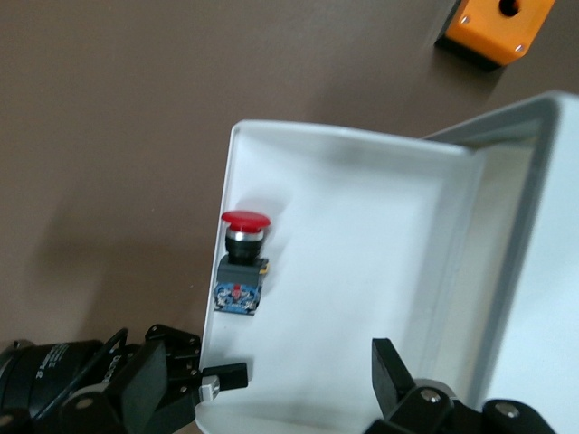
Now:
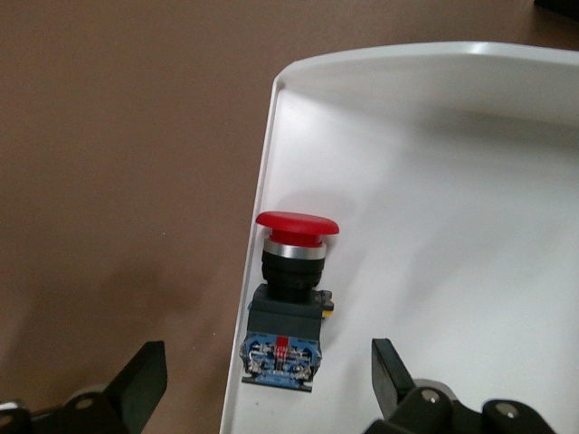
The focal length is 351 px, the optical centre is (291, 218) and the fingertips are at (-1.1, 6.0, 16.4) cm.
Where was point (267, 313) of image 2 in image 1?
[228, 271]
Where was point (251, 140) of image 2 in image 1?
[221, 141]
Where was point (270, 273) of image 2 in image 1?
[229, 248]
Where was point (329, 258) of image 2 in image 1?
[266, 238]
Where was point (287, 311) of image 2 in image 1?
[239, 270]
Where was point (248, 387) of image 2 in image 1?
[217, 313]
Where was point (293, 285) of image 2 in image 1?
[243, 255]
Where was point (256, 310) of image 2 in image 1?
[221, 270]
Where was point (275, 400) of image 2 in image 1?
[233, 320]
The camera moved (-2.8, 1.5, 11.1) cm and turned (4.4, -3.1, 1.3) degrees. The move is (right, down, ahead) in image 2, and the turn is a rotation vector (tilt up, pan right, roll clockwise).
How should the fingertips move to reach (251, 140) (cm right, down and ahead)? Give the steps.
In image 1: (221, 141)
Lens distortion: small
Without the rotation = (221, 141) rotated by (-4.4, 3.1, -1.3) degrees = (240, 171)
Shift in y = 171 - 140 = 31 px
Pixels from centre = 171 - 218 = -47 px
Depth = (focal length · move down - pixels from centre · move ahead) / shift = (351 · 1.5 - (-47) · 11.1) / 31 = (526.5 - (-521.7)) / 31 = 1048.2 / 31 = 33.8 cm
Right of the camera = (x - centre x) · depth / focal length = (251 - 291) · 33.8 / 351 = -3.9 cm
Down from the camera = (y - centre y) · depth / focal length = (140 - 218) · 33.8 / 351 = -7.5 cm
Offset = (right, down, depth) - fingertips = (-3.9, -7.5, 33.8) - (-1.1, 6.0, 16.4) = (-2.8, -13.5, 17.4) cm
Would closing now pinch that exact spot? no
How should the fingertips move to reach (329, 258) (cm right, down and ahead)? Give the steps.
In image 1: (266, 238)
Lens distortion: small
Without the rotation = (266, 238) rotated by (-4.4, 3.1, -1.3) degrees = (286, 265)
Shift in x = 286 - 329 = -43 px
Pixels from centre = 286 - 291 = -5 px
Depth = (focal length · move right - pixels from centre · move ahead) / shift = (351 · (-2.8) - (-5) · 11.1) / (-43) = (-982.8 - (-55.5)) / (-43) = -927.3 / (-43) = 21.6 cm
Right of the camera = (x - centre x) · depth / focal length = (329 - 291) · 21.6 / 351 = 2.3 cm
Down from the camera = (y - centre y) · depth / focal length = (258 - 218) · 21.6 / 351 = 2.5 cm
Offset = (right, down, depth) - fingertips = (2.3, 2.5, 21.6) - (-1.1, 6.0, 16.4) = (3.4, -3.5, 5.2) cm
Would closing now pinch that exact spot? no
